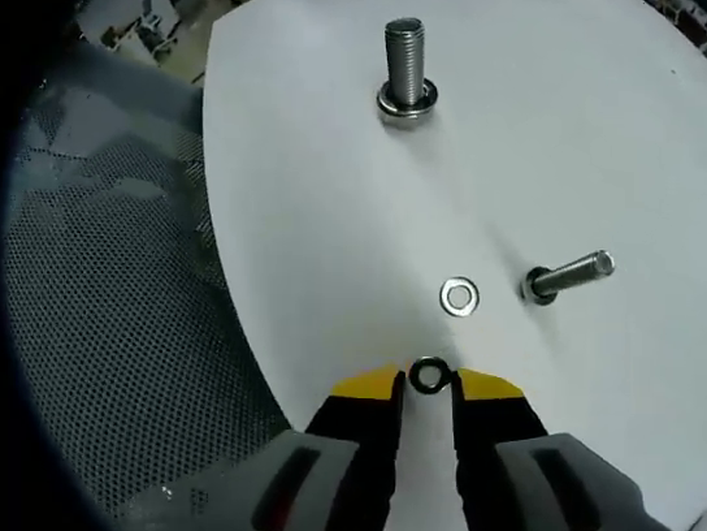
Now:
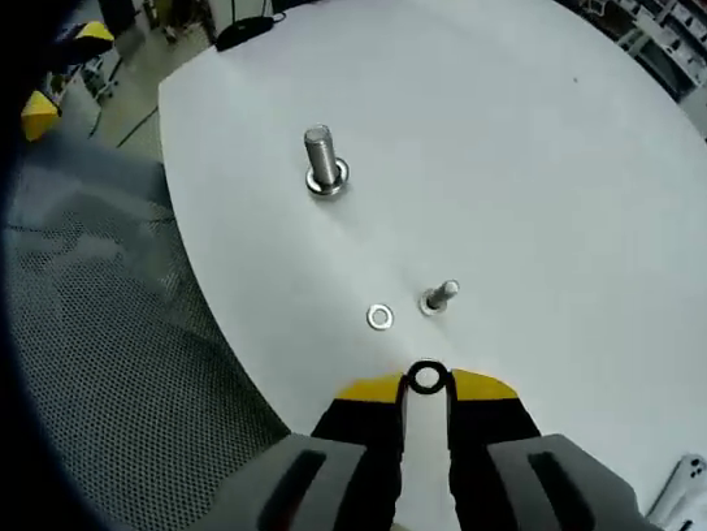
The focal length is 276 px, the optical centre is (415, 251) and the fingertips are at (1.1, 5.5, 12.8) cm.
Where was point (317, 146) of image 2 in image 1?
[402, 40]
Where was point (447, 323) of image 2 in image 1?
[556, 320]
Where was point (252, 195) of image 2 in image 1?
[301, 117]
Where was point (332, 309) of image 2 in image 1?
[389, 275]
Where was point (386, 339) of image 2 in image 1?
[460, 329]
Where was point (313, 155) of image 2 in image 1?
[394, 55]
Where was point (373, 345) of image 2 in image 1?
[442, 335]
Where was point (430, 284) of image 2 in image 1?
[543, 261]
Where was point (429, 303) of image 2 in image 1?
[535, 289]
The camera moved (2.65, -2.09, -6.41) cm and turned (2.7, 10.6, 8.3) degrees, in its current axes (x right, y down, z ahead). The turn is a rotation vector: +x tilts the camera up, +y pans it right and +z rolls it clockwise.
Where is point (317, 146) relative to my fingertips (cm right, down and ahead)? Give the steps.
In image 1: (402, 40)
Lens distortion: too large to triangulate
Depth ≈ 16.8 cm
Right of the camera ≈ -6.6 cm
Down from the camera ≈ -7.1 cm
From the fingertips = (right, down, depth) - fingertips = (-6.6, -7.1, 16.8) - (1.1, 5.5, 12.8) = (-7.7, -12.6, 4.0) cm
Between the fingers? no
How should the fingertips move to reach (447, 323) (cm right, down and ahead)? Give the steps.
In image 1: (556, 320)
Lens distortion: too large to triangulate
Depth ≈ 20.5 cm
Right of the camera ≈ 2.5 cm
Down from the camera ≈ 5.5 cm
From the fingertips = (right, down, depth) - fingertips = (2.5, 5.5, 20.5) - (1.1, 5.5, 12.8) = (1.4, 0.0, 7.7) cm
Between the fingers? no
